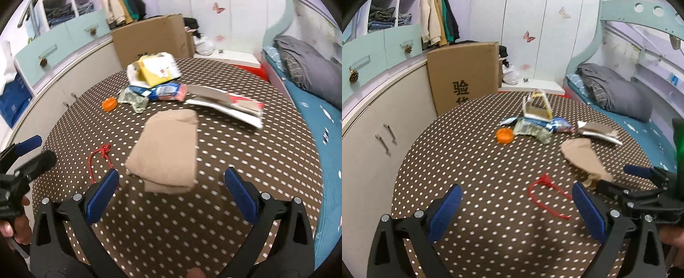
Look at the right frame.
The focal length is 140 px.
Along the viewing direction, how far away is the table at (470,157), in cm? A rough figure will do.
22 cm
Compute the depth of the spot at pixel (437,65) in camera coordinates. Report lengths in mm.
665 mm
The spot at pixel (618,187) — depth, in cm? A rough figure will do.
12 cm
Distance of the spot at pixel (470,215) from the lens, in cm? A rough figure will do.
15 cm
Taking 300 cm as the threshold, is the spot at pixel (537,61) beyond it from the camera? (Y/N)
N
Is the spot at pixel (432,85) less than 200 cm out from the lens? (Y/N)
Y
